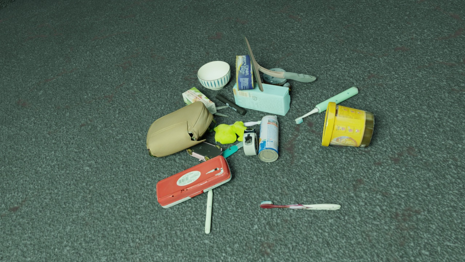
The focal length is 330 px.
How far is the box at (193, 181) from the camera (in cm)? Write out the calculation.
Edge pixels: (157, 197), (228, 166)
Physical span ≈ 20.4 cm
Span in the image = √((228 - 157)² + (197 - 166)²) = 77 px
Depth = focal length · physical span / span in the image = 330 · 20.4 / 77 = 87.4 cm
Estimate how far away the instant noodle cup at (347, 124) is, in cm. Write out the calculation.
Edge pixels: (323, 124), (374, 124)
Physical span ≈ 13.2 cm
Span in the image = 374 - 323 = 51 px
Depth = focal length · physical span / span in the image = 330 · 13.2 / 51 = 85.4 cm
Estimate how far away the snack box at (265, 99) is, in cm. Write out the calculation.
Edge pixels: (233, 92), (290, 101)
Physical span ≈ 18.2 cm
Span in the image = √((290 - 233)² + (101 - 92)²) = 58 px
Depth = focal length · physical span / span in the image = 330 · 18.2 / 58 = 103.6 cm
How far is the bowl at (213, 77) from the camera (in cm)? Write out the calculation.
Edge pixels: (197, 75), (230, 75)
Physical span ≈ 11.6 cm
Span in the image = 230 - 197 = 33 px
Depth = focal length · physical span / span in the image = 330 · 11.6 / 33 = 116.0 cm
